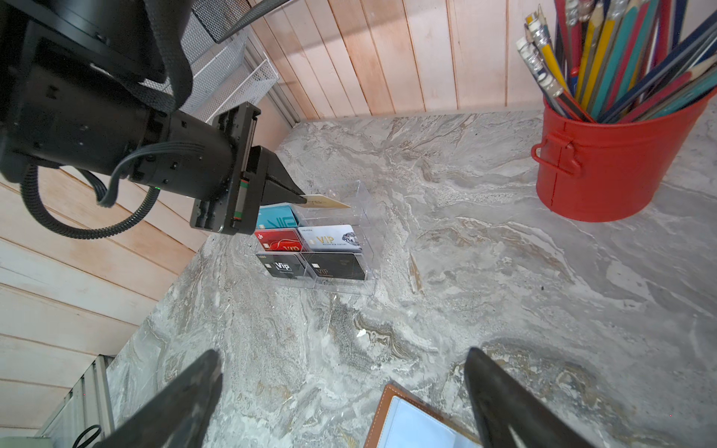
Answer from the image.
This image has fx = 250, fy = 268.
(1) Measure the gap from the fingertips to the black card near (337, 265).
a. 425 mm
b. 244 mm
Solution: b
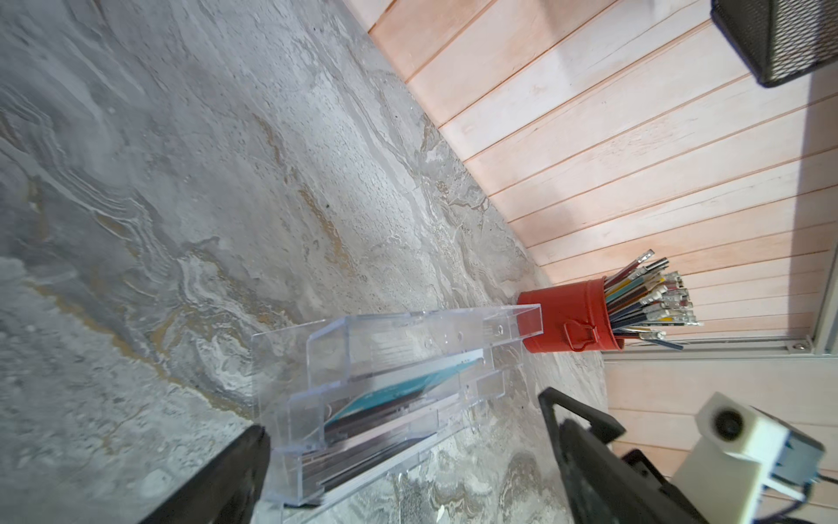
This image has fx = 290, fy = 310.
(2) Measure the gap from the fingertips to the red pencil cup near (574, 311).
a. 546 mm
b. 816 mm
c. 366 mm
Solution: c
